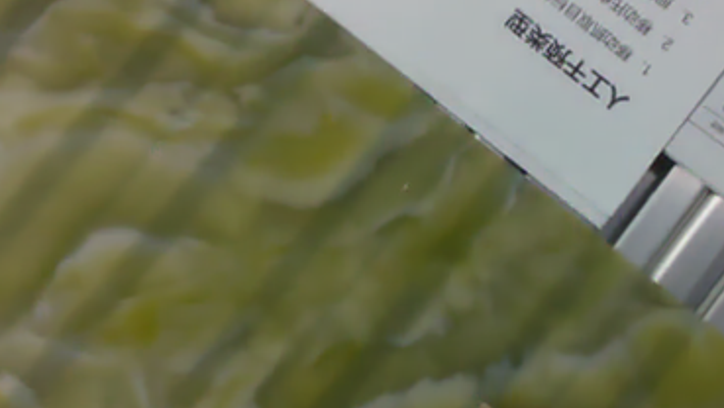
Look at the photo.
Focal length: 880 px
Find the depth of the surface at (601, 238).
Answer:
about 11.8 in
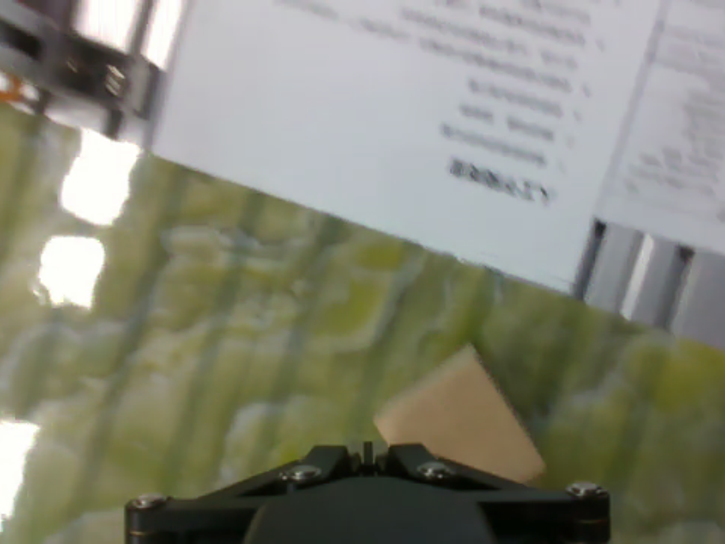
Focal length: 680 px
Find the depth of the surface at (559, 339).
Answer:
about 12.3 in
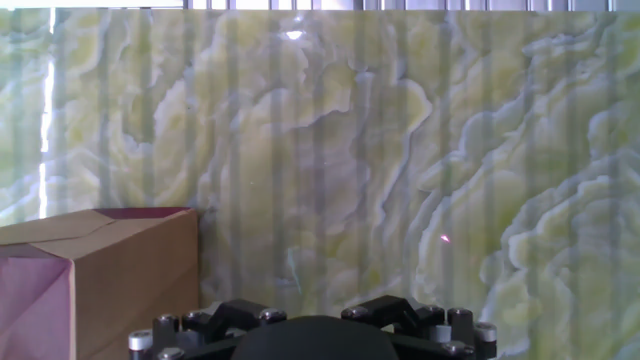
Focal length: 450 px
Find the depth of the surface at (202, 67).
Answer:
about 16.7 in
